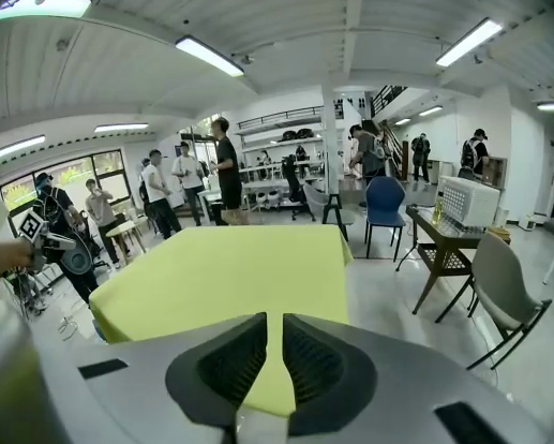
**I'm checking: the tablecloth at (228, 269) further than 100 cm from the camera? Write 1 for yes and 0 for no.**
0

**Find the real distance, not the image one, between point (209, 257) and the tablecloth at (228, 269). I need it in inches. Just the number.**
5.3

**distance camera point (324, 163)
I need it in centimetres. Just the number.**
401.2

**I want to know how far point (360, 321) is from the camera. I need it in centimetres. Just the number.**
113.1

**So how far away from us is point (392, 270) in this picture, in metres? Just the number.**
1.626

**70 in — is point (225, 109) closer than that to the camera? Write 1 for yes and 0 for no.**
0

